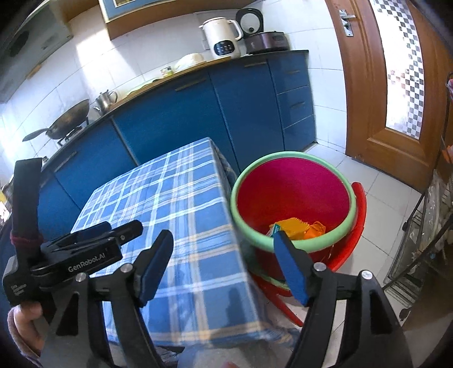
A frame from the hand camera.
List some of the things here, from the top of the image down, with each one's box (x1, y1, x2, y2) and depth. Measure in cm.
- blue kitchen cabinet: [209, 57, 284, 171], 79.0 cm
- blue kitchen cabinet: [114, 72, 238, 173], 70.5 cm
- silver metal kettle: [93, 90, 118, 115], 77.3 cm
- blue kitchen cabinet: [52, 121, 136, 209], 59.5 cm
- blue plaid tablecloth: [72, 138, 298, 346], 18.7 cm
- red and green bucket: [230, 151, 366, 289], 43.3 cm
- red plastic stool: [250, 182, 367, 327], 44.8 cm

